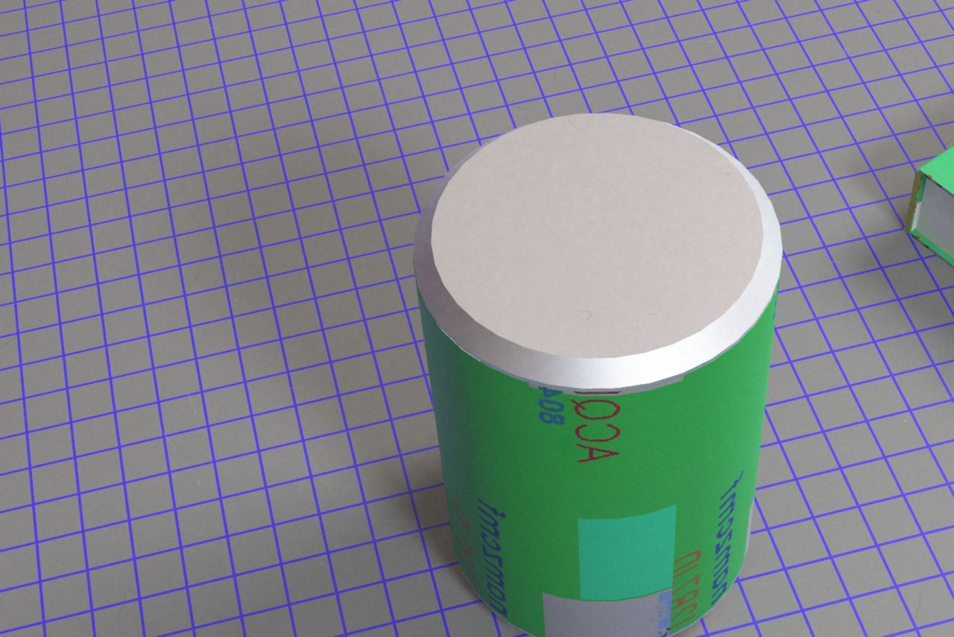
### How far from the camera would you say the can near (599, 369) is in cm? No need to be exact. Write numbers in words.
Thirty-one centimetres

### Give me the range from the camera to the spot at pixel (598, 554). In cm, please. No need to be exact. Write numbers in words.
Thirty-six centimetres

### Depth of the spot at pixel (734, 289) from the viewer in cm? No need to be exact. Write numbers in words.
Thirty-two centimetres

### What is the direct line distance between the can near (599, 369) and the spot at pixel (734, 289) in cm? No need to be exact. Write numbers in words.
Three centimetres

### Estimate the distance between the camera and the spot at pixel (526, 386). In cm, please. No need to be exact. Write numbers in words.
Thirty-two centimetres

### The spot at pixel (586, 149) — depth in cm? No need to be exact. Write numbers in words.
Thirty-five centimetres

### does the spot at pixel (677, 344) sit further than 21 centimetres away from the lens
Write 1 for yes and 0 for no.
1

